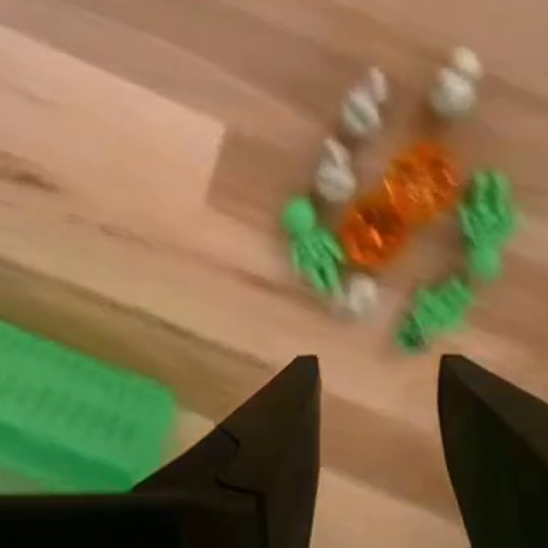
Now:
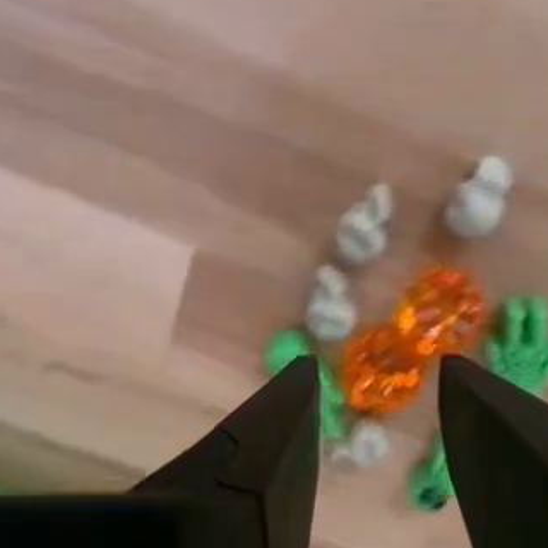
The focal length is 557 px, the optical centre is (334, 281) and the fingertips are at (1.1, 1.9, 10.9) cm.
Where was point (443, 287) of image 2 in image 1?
[426, 161]
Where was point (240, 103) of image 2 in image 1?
[263, 3]
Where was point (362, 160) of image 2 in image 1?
[361, 50]
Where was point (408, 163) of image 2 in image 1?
[399, 54]
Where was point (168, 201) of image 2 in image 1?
[205, 84]
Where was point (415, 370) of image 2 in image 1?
[401, 229]
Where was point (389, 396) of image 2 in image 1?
[380, 252]
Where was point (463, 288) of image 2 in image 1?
[441, 161]
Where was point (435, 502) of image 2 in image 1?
[420, 347]
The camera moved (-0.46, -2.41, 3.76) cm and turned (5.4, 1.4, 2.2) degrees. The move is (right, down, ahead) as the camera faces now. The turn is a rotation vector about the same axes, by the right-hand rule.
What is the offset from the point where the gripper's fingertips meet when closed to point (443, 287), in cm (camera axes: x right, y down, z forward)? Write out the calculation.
Match in image 1: (426, 161)
Lens distortion: small
With the camera's turn undone = (426, 161) rotated by (-5.4, -1.4, -2.2) degrees = (407, 212)
Parallax in y = 212 - 287 = -75 px
Pixels from centre = 212 - 281 = -69 px
Depth = (focal length * move down - pixels from centre * move ahead) / parallax = (557 * (-2.41) - (-69) * 3.76) / (-75) = (-1342.37 - (-259.44)) / (-75) = -1082.93 / (-75) = 14.4 cm
Right of the camera = (x - centre x) * depth / focal length = (443 - 334) * 14.4 / 557 = 2.8 cm
Down from the camera = (y - centre y) * depth / focal length = (287 - 281) * 14.4 / 557 = 0.2 cm
From the fingertips = (right, down, depth) - fingertips = (2.8, 0.2, 14.4) - (1.1, 1.9, 10.9) = (1.7, -1.7, 3.5) cm
Between the fingers? no
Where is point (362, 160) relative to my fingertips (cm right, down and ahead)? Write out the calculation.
Match in image 1: (361, 50)
Lens distortion: small
With the camera's turn undone = (361, 50) rotated by (-5.4, -1.4, -2.2) degrees = (339, 109)
Parallax in y = 109 - 160 = -51 px
Pixels from centre = 109 - 281 = -172 px
Depth = (focal length * move down - pixels from centre * move ahead) / parallax = (557 * (-2.41) - (-172) * 3.76) / (-51) = (-1342.37 - (-646.72)) / (-51) = -695.65 / (-51) = 13.6 cm
Right of the camera = (x - centre x) * depth / focal length = (362 - 334) * 13.6 / 557 = 0.7 cm
Down from the camera = (y - centre y) * depth / focal length = (160 - 281) * 13.6 / 557 = -3.0 cm
From the fingertips = (right, down, depth) - fingertips = (0.7, -3.0, 13.6) - (1.1, 1.9, 10.9) = (-0.4, -4.9, 2.7) cm
Between the fingers? no
